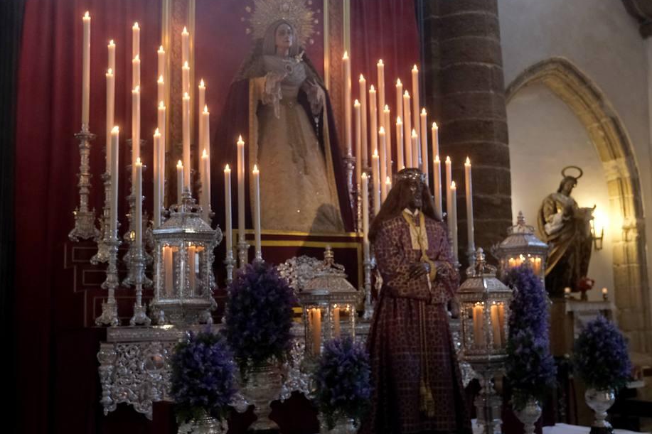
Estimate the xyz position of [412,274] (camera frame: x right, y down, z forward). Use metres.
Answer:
(0.47, 0.32, 5.06)

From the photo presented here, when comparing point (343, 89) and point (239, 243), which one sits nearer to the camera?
point (239, 243)

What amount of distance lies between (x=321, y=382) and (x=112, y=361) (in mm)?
1472

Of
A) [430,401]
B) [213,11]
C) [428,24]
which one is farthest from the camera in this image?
[428,24]

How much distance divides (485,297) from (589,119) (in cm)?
789

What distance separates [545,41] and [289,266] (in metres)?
6.33

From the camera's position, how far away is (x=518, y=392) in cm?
519

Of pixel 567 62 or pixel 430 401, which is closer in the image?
pixel 430 401

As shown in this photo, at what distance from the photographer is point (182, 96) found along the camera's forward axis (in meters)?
6.96

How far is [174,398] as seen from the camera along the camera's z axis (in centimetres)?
426

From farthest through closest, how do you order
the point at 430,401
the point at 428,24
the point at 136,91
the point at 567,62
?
the point at 567,62
the point at 428,24
the point at 136,91
the point at 430,401

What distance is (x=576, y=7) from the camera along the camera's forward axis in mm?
12162

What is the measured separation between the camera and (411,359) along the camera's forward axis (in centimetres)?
498

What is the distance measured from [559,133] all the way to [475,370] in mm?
7629

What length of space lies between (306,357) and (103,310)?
4.57 feet

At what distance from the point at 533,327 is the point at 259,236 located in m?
2.09

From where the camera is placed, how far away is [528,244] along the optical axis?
232 inches

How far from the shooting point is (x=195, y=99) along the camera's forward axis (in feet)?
24.1

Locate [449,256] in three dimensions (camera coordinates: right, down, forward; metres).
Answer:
(0.72, 0.23, 5.33)

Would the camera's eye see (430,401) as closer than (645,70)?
Yes

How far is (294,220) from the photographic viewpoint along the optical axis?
23.3 feet

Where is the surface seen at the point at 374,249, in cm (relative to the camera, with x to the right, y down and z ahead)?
(28, 19, 528)

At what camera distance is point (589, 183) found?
41.1ft
